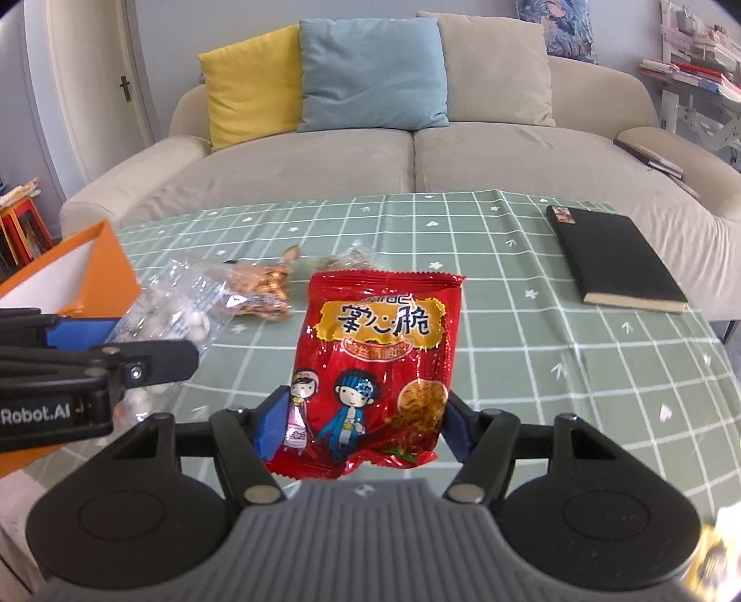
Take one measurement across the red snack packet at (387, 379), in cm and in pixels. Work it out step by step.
Physical size ≈ 6.4 cm
Edges: (294, 360), (449, 392)
Size in pixels = √((449 − 294)² + (392 − 360)²) = 158 px
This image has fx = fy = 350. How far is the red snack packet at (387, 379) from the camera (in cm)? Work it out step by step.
Distance = focal length × physical size / size in pixels = 350 × 6.4 / 158 = 14.2 cm
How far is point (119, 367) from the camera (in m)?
0.10
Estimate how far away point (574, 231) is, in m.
0.37
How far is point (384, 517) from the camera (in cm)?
5.0
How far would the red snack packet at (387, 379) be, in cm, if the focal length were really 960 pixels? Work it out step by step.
Distance = focal length × physical size / size in pixels = 960 × 6.4 / 158 = 38.9 cm
